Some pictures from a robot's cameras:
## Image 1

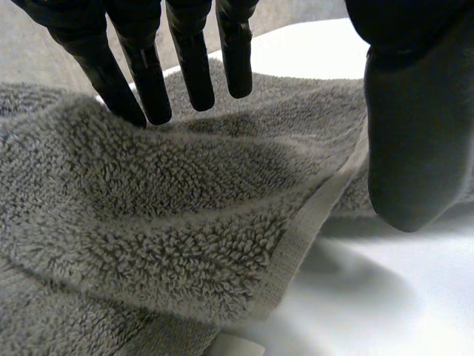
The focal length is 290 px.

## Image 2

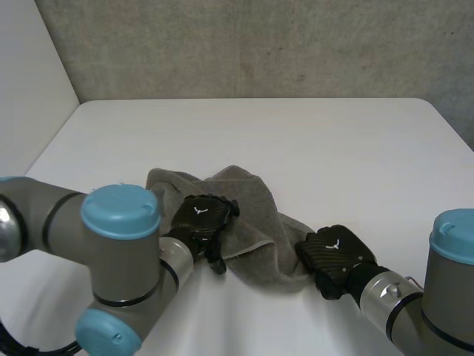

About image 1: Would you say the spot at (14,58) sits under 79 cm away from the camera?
yes
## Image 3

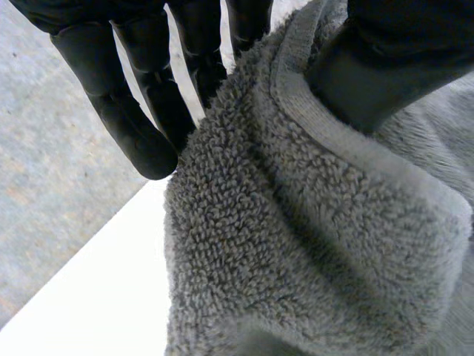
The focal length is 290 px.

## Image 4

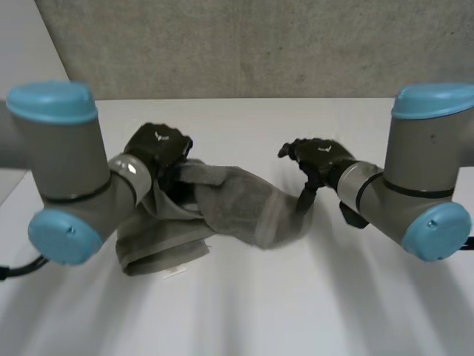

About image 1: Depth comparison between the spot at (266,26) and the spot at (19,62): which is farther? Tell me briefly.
The farther one is the spot at (266,26).
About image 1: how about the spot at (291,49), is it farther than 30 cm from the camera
yes
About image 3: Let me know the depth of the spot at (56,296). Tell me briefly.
Around 51 cm.
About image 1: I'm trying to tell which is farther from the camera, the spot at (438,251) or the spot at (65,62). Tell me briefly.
The spot at (65,62).
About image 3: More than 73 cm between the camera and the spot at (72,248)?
no
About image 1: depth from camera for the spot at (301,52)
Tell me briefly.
It's 53 cm away.
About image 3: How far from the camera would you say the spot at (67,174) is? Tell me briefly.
It's 55 cm away.
